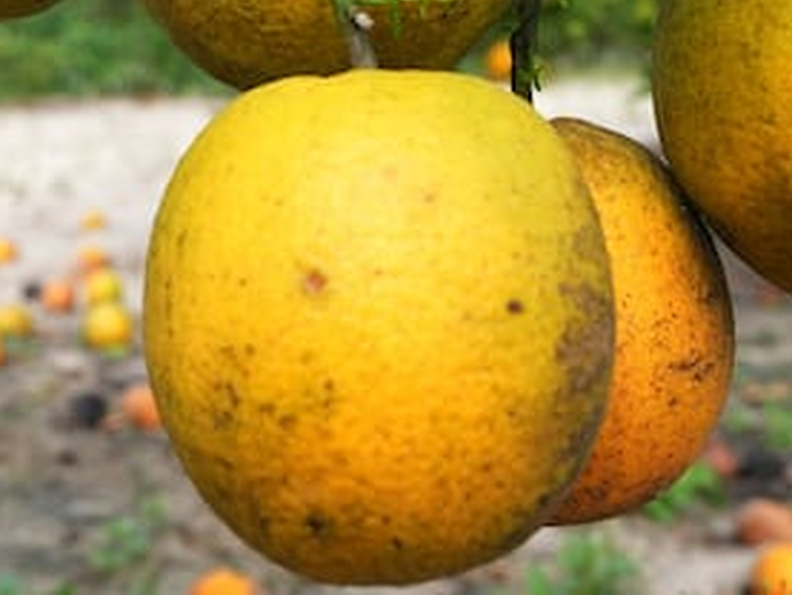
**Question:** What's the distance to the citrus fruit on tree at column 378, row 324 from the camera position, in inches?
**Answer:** 14.4

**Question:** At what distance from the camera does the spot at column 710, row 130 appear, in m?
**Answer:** 0.435

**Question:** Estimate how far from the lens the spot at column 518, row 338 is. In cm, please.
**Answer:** 37.2

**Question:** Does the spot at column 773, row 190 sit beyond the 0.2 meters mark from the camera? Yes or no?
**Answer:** Yes

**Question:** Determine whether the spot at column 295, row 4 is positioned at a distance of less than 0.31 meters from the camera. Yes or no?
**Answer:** No

